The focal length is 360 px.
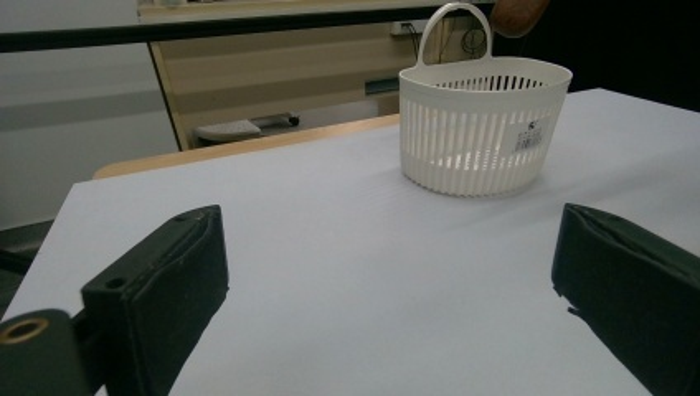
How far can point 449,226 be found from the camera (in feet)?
0.966

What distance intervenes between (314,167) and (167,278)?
0.334 m

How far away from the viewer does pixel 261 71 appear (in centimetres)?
137.7

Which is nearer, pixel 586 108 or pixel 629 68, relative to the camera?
pixel 586 108

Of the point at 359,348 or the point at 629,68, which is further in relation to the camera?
the point at 629,68

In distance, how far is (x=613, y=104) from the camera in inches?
21.94

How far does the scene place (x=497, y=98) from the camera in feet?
0.906

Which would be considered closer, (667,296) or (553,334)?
(667,296)

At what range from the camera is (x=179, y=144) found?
1.352m

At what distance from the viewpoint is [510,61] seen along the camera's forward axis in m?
0.380

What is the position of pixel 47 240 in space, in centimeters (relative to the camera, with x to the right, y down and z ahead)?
(-24.9, 3.5, 29.3)

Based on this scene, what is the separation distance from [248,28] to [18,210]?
39.53 inches

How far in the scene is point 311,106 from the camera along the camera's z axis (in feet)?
5.040

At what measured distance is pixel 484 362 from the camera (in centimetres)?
19.0

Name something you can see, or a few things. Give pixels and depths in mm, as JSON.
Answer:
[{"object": "basket", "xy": [482, 131], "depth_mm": 292}]

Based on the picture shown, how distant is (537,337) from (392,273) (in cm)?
9.5

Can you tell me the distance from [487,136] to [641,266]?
0.794ft

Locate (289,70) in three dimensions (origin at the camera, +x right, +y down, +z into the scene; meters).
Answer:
(-0.234, -0.505, 1.416)
